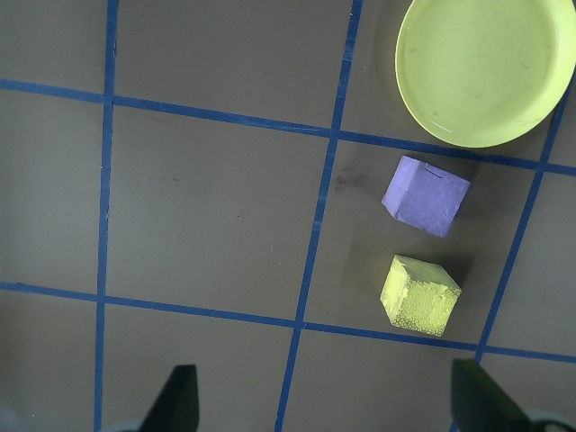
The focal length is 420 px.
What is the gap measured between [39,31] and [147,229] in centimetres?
23.2

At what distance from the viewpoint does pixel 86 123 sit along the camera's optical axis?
451 mm

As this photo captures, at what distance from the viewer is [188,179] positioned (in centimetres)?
47.0

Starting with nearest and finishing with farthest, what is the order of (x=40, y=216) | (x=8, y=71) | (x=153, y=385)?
(x=8, y=71) → (x=40, y=216) → (x=153, y=385)

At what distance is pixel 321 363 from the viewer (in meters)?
0.54

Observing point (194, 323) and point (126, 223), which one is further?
point (194, 323)

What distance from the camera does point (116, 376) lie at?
0.55 metres

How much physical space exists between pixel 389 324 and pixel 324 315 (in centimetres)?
8.4

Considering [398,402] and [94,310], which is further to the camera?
[398,402]

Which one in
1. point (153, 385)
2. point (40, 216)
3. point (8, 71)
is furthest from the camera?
point (153, 385)

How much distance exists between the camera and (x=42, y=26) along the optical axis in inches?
16.62

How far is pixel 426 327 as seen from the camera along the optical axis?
0.46m

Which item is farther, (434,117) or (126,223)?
(126,223)

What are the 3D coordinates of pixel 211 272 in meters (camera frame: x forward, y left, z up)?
(0.504, 0.097, -0.069)

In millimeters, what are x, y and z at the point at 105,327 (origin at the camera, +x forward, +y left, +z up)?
(525, 235, -141)

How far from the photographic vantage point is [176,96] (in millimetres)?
444

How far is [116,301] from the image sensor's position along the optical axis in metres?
0.51

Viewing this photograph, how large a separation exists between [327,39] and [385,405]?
47.0 centimetres

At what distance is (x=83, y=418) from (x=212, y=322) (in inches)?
9.35

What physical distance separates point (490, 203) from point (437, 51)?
18.3cm

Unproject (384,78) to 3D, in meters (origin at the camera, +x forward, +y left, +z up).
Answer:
(0.442, -0.099, 0.145)

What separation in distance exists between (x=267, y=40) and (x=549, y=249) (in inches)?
16.12

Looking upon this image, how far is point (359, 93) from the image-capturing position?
1.462 feet
